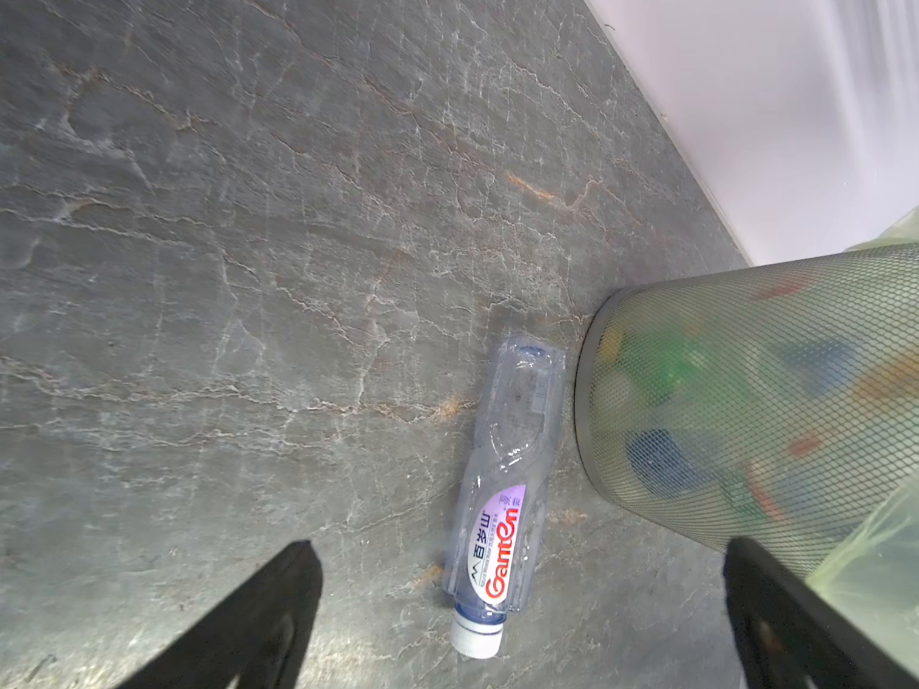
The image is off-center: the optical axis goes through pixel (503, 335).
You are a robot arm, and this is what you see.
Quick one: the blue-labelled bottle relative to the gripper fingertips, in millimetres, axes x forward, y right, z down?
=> 150, -7, 50
